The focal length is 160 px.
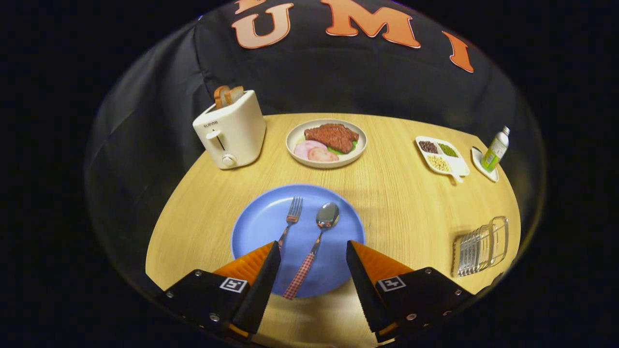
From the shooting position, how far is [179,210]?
29.9cm

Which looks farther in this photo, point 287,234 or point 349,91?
point 349,91

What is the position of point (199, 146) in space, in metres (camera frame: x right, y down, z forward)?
(-0.625, -0.216, 0.692)

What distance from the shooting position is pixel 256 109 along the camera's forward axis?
375 millimetres

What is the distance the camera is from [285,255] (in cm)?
21.9

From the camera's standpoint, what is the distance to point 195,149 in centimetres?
67.8

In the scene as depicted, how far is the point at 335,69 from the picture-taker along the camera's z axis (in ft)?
1.486

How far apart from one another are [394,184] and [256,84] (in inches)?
29.18

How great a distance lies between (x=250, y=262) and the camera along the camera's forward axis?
99 mm

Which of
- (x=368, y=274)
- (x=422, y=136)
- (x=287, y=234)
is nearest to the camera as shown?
(x=368, y=274)

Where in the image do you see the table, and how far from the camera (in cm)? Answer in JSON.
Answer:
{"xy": [401, 208], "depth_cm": 25.9}

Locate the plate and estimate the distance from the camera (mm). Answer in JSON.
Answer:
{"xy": [251, 227], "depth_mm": 250}

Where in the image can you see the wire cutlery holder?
(480,247)

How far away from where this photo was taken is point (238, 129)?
294mm

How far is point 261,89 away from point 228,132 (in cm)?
49.0

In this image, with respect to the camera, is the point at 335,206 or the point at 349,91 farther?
the point at 349,91

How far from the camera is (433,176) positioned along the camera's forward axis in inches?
11.67

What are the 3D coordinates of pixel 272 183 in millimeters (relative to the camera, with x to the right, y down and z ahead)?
(-90, 9, 335)

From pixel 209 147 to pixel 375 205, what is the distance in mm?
387

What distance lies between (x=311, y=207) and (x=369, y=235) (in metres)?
0.114
